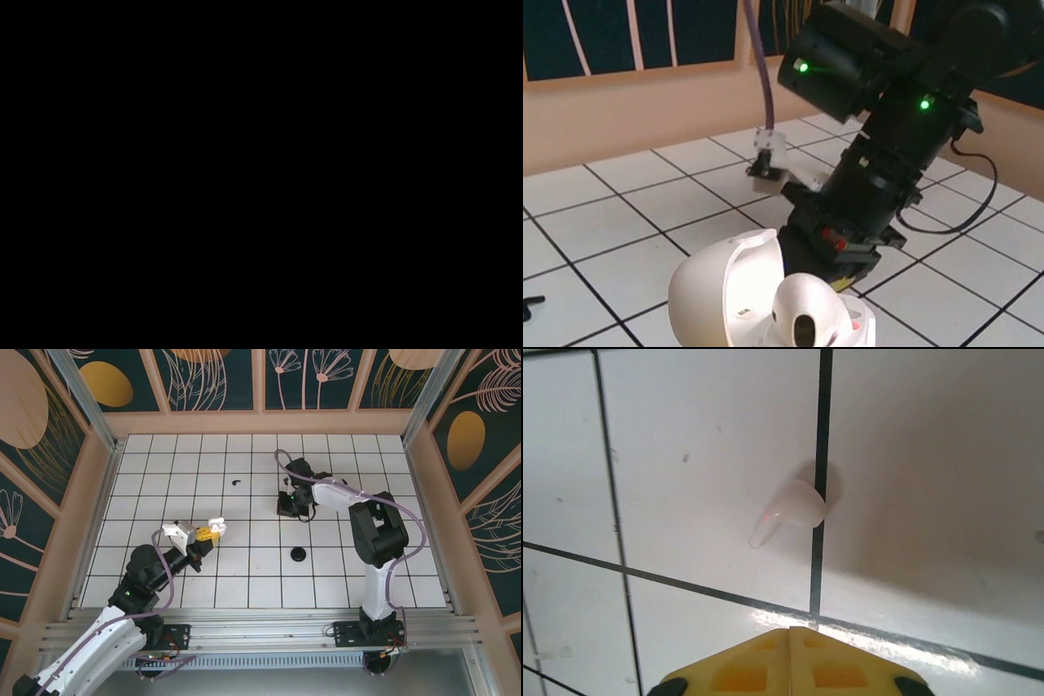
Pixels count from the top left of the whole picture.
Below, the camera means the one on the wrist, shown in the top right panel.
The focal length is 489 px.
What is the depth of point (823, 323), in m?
0.082
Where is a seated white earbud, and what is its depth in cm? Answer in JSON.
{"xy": [808, 317], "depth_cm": 8.2}
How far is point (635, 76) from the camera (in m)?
0.654
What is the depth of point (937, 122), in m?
0.317
